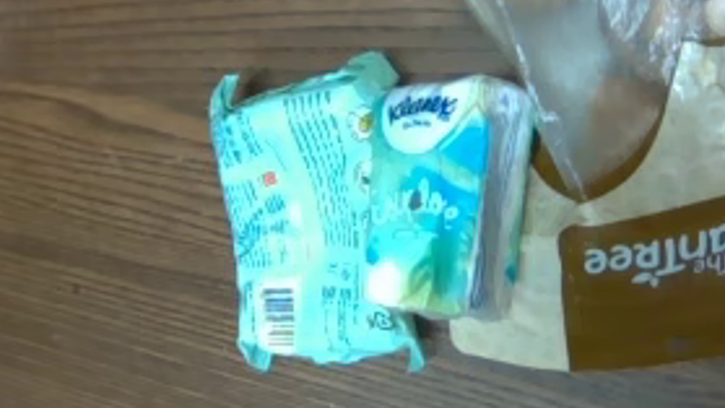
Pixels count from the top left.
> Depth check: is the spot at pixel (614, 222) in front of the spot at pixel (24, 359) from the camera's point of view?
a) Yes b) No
a) Yes
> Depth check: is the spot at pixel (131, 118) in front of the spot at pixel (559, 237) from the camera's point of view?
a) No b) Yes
a) No
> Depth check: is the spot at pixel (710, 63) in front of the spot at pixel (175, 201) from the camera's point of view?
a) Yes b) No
a) Yes
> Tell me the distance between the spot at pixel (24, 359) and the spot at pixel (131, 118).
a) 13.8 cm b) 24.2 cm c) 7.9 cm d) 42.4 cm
a) 13.8 cm
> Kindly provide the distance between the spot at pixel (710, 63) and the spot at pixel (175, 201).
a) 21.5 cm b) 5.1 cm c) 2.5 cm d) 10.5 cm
a) 21.5 cm
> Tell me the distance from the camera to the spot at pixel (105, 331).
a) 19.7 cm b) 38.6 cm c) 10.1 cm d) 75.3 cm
b) 38.6 cm
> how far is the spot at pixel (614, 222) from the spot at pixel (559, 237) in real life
1.7 cm
